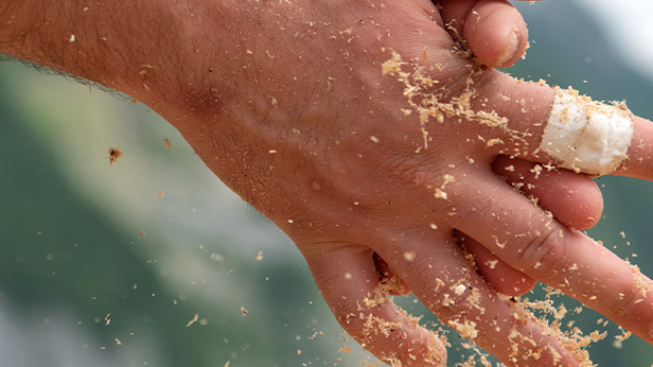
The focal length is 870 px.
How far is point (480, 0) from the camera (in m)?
0.248
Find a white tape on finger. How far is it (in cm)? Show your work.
Pixel: (586, 134)
Edges: (547, 119), (629, 146)
Size in pixels = √((629 - 547)² + (146 - 119)²) = 86 px
True size ≈ 2.4 cm
Distance from the camera = focal length × true size / size in pixels = 870 × 2.4 / 86 = 24.3 cm
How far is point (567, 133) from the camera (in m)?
0.243
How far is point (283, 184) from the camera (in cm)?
25.6
